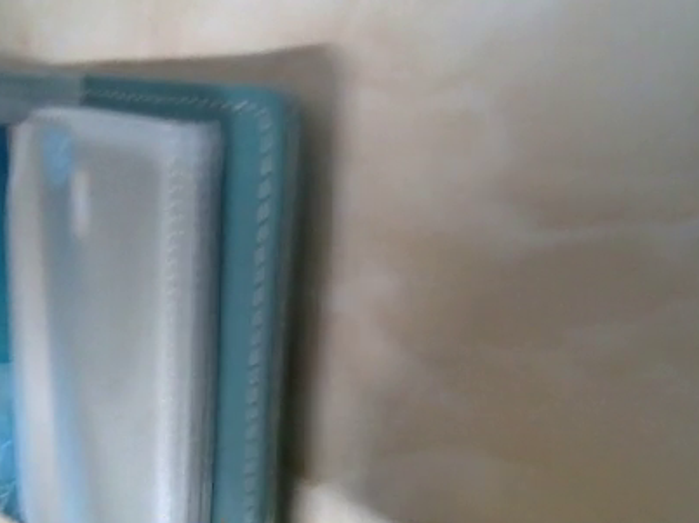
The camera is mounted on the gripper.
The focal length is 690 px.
Query: Quick one: depth of the spot at pixel x=548, y=164?
Result: 3.0 inches
Query: Depth of the spot at pixel x=694, y=174 from the viewer?
Result: 2.6 inches
Query: how about the spot at pixel x=346, y=167, is it farther than 6 inches from the camera
True or false?
Result: false
Query: please estimate depth for the spot at pixel x=9, y=497
Result: 5.6 inches
